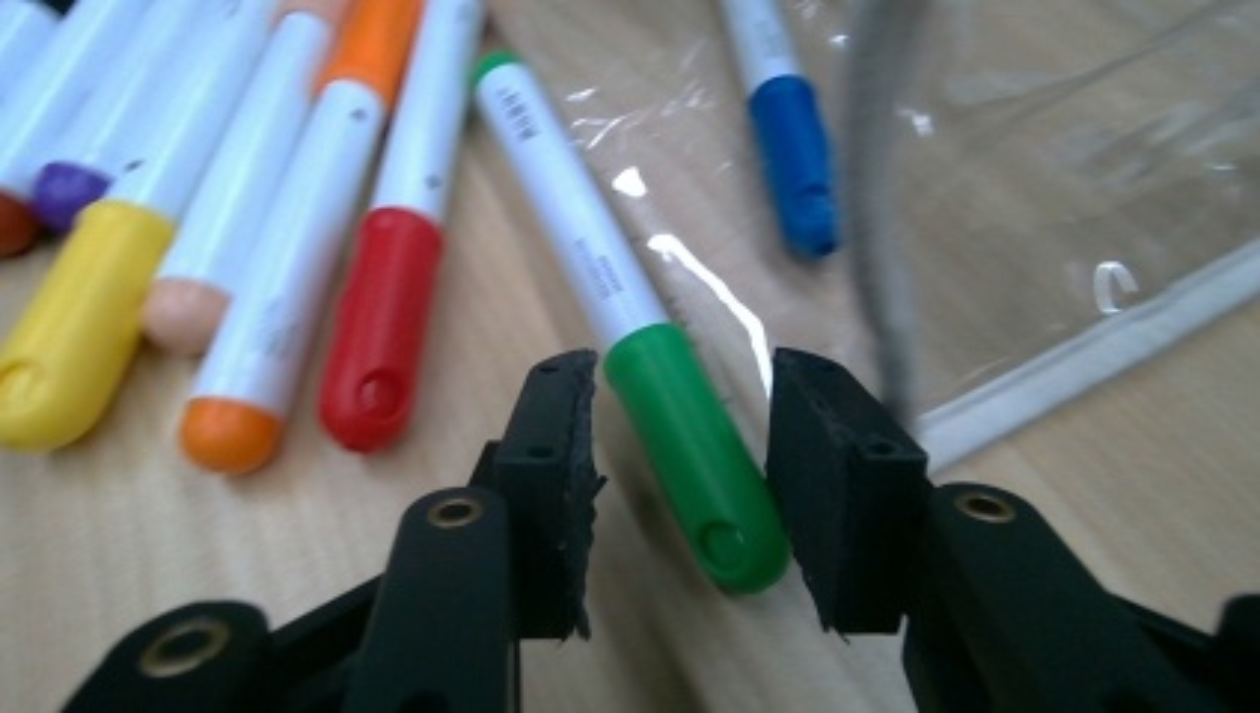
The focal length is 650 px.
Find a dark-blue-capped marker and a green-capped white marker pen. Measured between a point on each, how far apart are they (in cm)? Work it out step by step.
Dark-blue-capped marker: pixel (794, 152), depth ≈ 15.0 cm
Green-capped white marker pen: pixel (702, 458), depth ≈ 11.0 cm
Difference in the image plane ≈ 7.0 cm
Depth difference = 15.0 - 11.0 = 4.0 cm
Distance = sqrt(difference in the image plane^2 + depth difference^2) = sqrt(7.0^2 + 4.0^2) = 8.1 cm
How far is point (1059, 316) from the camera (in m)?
0.148
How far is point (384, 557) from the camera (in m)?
0.111
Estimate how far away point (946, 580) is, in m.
0.061
